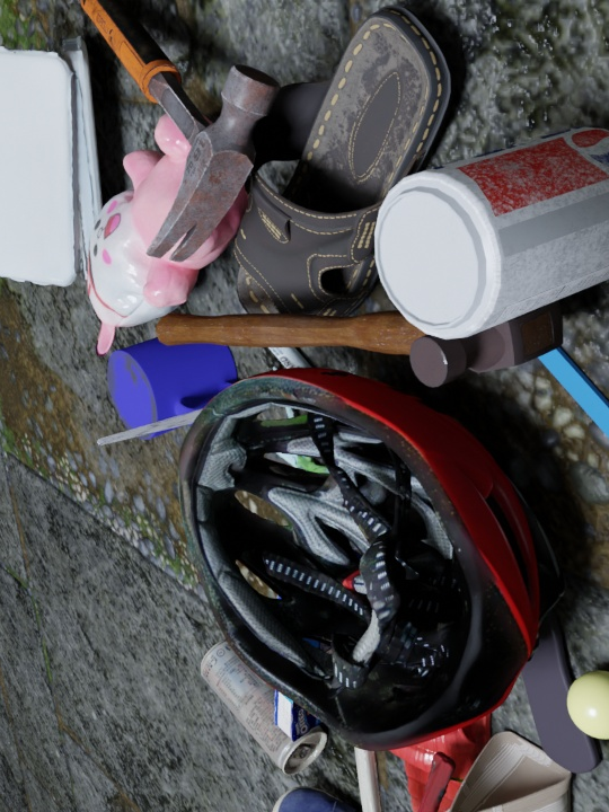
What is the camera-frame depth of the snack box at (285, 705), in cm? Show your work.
Edge pixels: (277, 565), (287, 735)
True span across the line of sight: about 13.8 cm
Apparent span = sqrt((287 - 277)^2 + (735 - 565)^2) = 170 px
Focal length: about 1030 px
Depth = focal length * true span / apparent span = 1030 * 13.8 / 170 = 83.6 cm
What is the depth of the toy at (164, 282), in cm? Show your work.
Edge pixels: (164, 114), (101, 355)
True span across the line of sight: about 20.1 cm
Apparent span = sqrt((164 - 101)^2 + (355 - 114)^2) = 249 px
Depth = focal length * true span / apparent span = 1030 * 20.1 / 249 = 83.1 cm
